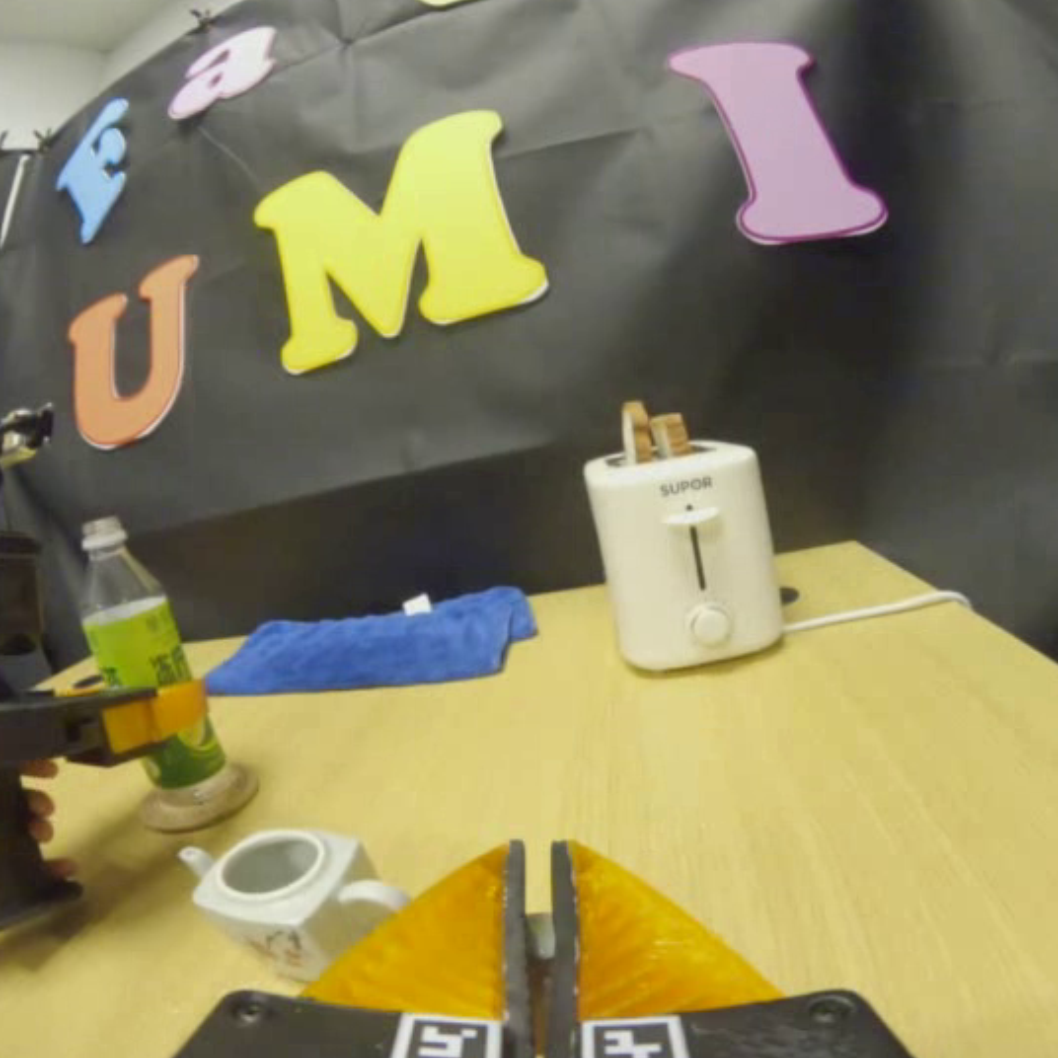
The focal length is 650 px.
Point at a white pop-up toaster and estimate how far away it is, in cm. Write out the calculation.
Position in the image: (683, 555)
Edge pixels: (604, 568), (769, 535)
Span in pixels = sqrt((769 - 604)^2 + (568 - 535)^2) = 168 px
Actual span: about 12.5 cm
Distance = focal length * actual span / span in pixels = 650 * 12.5 / 168 = 48.4 cm
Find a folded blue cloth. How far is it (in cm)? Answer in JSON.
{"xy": [374, 644], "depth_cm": 65.1}
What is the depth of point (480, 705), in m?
0.499
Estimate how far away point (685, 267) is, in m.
0.593
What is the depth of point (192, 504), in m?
0.875
